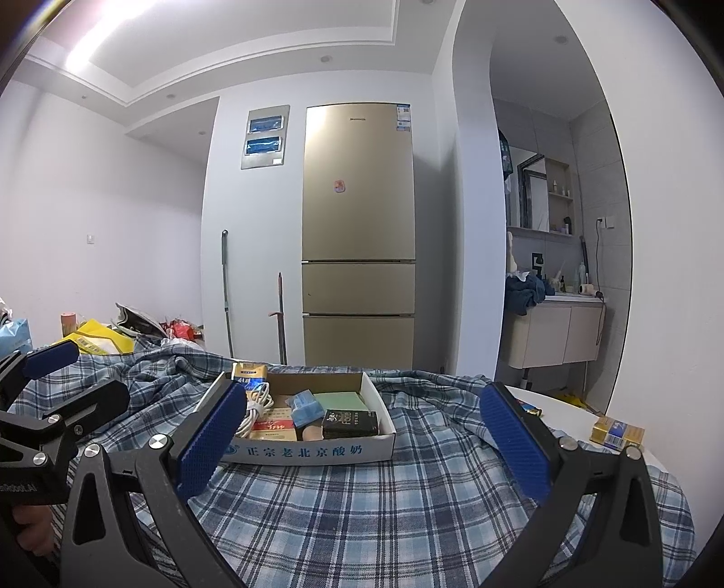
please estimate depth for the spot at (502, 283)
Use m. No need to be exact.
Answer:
Roughly 1.3 m
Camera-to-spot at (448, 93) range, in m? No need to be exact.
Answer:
Roughly 1.3 m
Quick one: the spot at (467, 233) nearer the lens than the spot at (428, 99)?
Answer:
Yes
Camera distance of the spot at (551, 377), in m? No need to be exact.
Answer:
Roughly 1.8 m
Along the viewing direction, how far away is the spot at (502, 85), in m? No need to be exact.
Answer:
Roughly 1.3 m
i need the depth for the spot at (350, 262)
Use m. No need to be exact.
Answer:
Roughly 1.2 m
